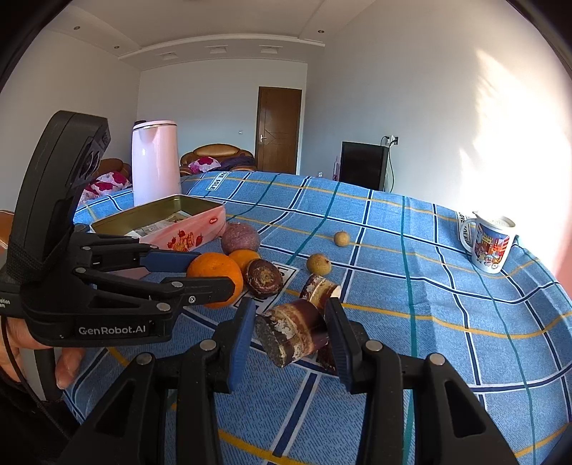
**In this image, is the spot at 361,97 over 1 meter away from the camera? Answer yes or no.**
Yes

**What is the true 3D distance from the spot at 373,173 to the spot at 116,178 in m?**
Looks like 3.03 meters.

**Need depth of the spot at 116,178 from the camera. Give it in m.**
Depth: 2.15 meters.

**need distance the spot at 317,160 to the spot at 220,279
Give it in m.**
It comes to 3.57 meters.

